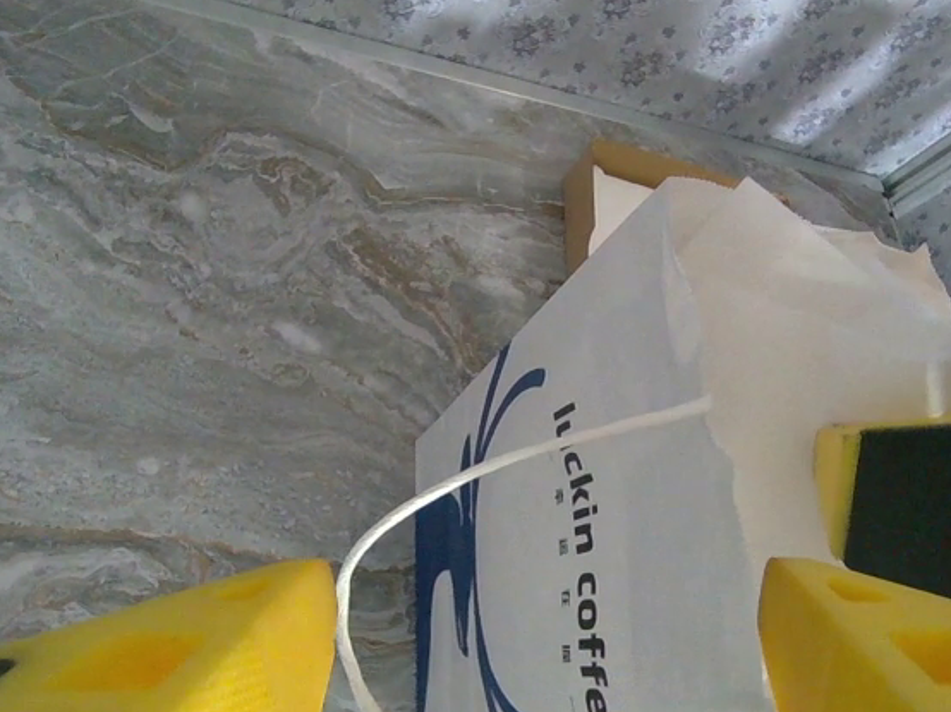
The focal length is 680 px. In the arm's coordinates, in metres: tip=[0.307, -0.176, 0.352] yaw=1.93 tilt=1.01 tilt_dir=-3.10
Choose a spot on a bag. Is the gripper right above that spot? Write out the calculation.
Bag: at (587, 592)
Where the gripper would land: (268, 667)
Offset right in the image ≈ 0.072 m
Offset up in the image ≈ 0.018 m
Image right, in the arm's axes = (cos(yaw), sin(yaw)) = (cos(1.93), sin(1.93)) = (-0.352, 0.936)
Image up, in the arm's axes = (-sin(yaw), cos(yaw)) = (-0.936, -0.352)
Move = offset right × image right + offset up × image up = 0.072 × (-0.352, 0.936) + 0.018 × (-0.936, -0.352) = (-0.042, 0.061) m
Target = tip + move = (0.307, -0.176) + (-0.042, 0.061) = (0.265, -0.115) m
Length of the move = √((-0.042)² + 0.061²) = 0.074 m
Lined up (within 0.02 m)? 0.074 ≥ 0.02, so no
